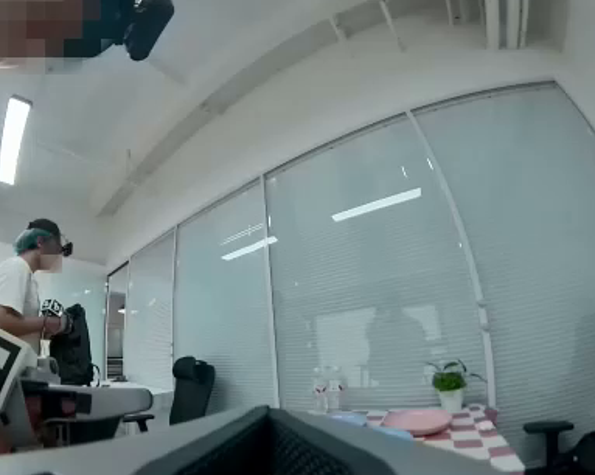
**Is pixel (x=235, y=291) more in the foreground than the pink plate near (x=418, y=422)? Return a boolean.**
false

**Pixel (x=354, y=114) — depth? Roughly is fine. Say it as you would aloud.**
one hundred sixty centimetres

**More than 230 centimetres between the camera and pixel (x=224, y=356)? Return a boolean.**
false

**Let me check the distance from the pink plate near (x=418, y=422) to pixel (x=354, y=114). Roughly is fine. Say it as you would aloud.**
one hundred seventy-nine centimetres

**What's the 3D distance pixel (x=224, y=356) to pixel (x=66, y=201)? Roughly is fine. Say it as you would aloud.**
three hundred fifty-seven centimetres

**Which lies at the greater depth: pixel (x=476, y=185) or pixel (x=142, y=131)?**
pixel (x=142, y=131)

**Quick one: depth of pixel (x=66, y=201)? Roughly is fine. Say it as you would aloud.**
two hundred sixty-nine centimetres

